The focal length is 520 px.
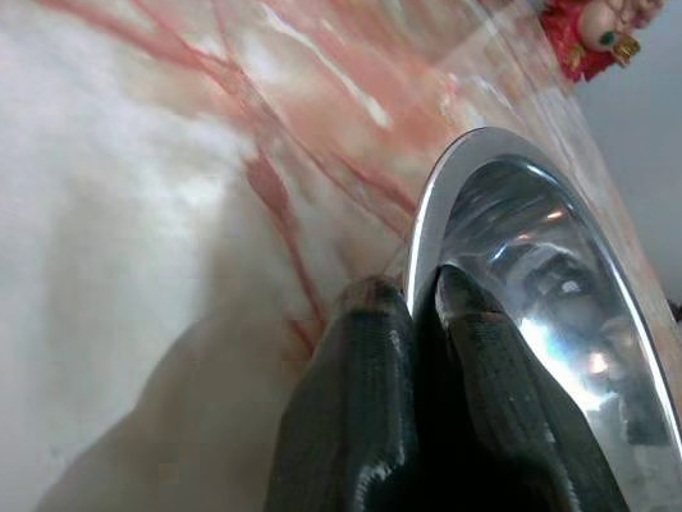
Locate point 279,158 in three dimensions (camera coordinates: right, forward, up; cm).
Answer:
(-2.0, 17.1, 3.2)

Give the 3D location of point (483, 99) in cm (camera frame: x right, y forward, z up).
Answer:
(10.5, 37.5, 11.6)

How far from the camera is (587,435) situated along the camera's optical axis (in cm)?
6.0

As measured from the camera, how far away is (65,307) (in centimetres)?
10.1

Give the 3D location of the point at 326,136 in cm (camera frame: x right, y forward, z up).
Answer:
(-0.5, 19.8, 4.6)

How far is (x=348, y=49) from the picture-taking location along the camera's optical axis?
248 millimetres

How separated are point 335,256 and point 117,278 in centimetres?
7.2

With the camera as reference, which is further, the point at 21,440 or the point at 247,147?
the point at 247,147

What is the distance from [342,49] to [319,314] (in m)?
0.149

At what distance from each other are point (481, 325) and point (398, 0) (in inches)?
12.93

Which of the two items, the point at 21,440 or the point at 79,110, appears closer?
the point at 21,440

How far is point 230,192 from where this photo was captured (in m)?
0.148

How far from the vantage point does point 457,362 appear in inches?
2.69

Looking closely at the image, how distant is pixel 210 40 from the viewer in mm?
175

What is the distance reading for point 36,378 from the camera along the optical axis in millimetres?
91

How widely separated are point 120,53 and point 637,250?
61.3cm

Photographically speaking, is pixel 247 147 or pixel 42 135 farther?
pixel 247 147

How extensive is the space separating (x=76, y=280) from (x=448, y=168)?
90mm

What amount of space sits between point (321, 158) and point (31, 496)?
0.442 ft

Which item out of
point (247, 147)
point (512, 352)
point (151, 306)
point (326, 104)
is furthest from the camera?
point (326, 104)

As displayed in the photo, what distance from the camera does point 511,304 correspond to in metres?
0.191

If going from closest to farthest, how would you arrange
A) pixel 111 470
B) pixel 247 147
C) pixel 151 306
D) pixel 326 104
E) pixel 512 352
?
pixel 512 352
pixel 111 470
pixel 151 306
pixel 247 147
pixel 326 104

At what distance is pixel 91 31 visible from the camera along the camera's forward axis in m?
0.141
